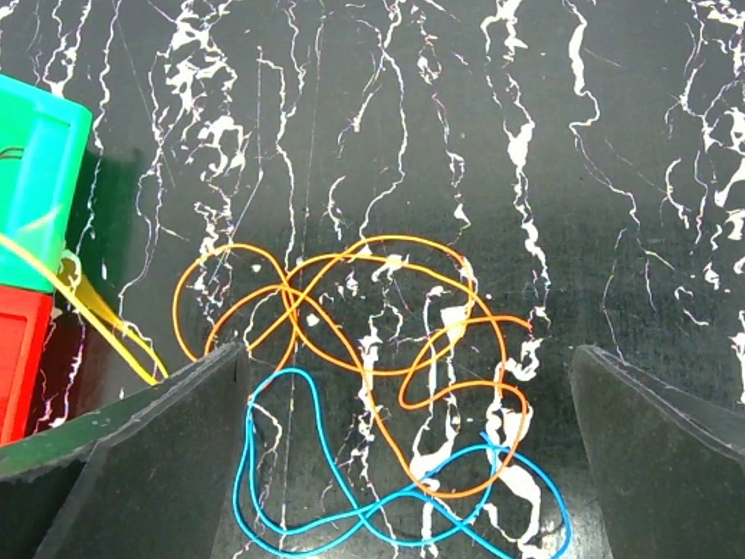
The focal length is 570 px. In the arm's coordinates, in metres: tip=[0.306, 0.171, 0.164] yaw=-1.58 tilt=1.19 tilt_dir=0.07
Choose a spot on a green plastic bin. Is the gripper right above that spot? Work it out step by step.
Green plastic bin: at (6, 153)
Where the gripper would land: (470, 411)
Gap right in the image ≈ -0.311 m
Gap up in the image ≈ 0.179 m
Image right, in the arm's axes = (cos(yaw), sin(yaw)) = (cos(-1.58), sin(-1.58)) = (-0.009, -1.000)
Image up, in the arm's axes = (-sin(yaw), cos(yaw)) = (1.000, -0.009)
Move = gap right × image right + gap up × image up = -0.311 × (-0.009, -1.000) + 0.179 × (1.000, -0.009) = (0.182, 0.309) m
New position = tip + move = (0.306, 0.171) + (0.182, 0.309) = (0.488, 0.480) m
Length of the move = √(0.182² + 0.309²) = 0.359 m
Lined up (within 0.02 m)? 0.359 ≥ 0.02, so no
